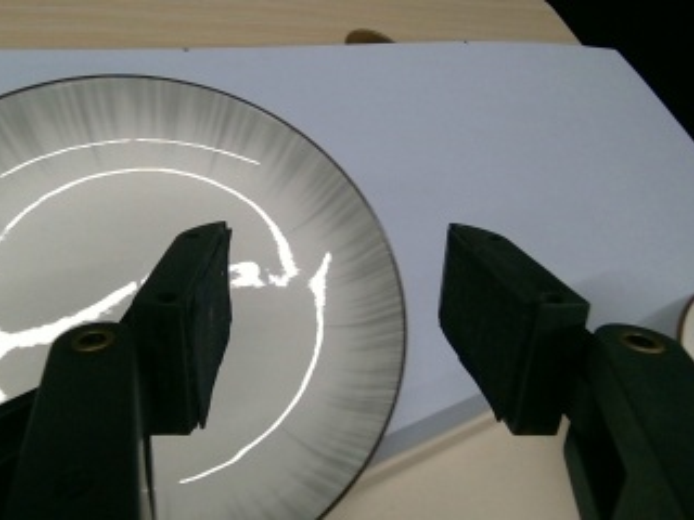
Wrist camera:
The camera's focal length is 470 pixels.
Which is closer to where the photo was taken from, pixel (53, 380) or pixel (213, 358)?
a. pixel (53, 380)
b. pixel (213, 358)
a. pixel (53, 380)
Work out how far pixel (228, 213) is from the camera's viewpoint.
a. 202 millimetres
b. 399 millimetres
a. 202 millimetres
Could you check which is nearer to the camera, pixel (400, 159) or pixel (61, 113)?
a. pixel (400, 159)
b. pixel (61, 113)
b. pixel (61, 113)
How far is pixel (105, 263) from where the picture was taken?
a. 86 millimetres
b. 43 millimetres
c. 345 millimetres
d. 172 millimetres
d. 172 millimetres
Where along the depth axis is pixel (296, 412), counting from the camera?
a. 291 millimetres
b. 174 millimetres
b. 174 millimetres
